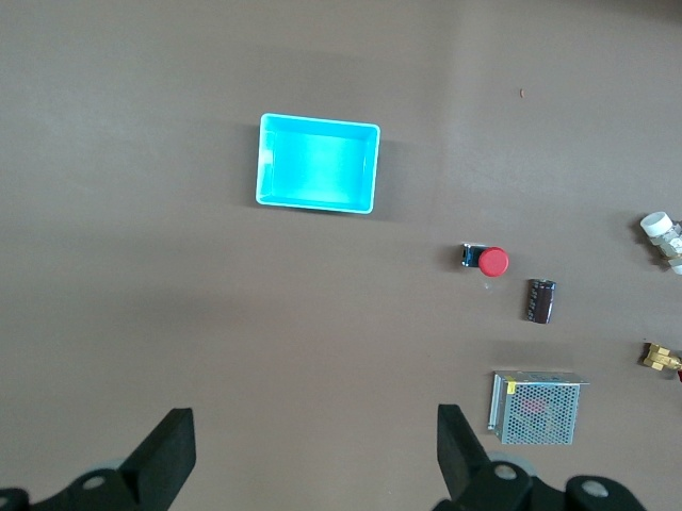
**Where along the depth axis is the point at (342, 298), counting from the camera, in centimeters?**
Approximately 60.2 cm.

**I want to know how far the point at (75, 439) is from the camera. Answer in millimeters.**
Approximately 617 mm.

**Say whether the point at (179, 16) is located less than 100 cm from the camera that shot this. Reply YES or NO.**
YES

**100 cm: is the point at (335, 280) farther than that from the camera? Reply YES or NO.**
NO

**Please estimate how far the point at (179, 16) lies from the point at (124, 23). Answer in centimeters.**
The distance is about 7.3 cm.

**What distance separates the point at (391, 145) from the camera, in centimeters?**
Roughly 57.4 cm from the viewpoint.

